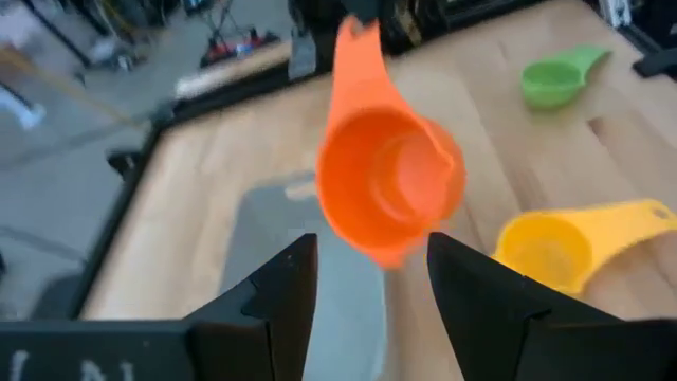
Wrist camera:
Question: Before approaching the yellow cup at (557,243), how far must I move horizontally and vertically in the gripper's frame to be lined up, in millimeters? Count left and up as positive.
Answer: -165, -77

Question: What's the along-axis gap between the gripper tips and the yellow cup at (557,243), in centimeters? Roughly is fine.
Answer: 15

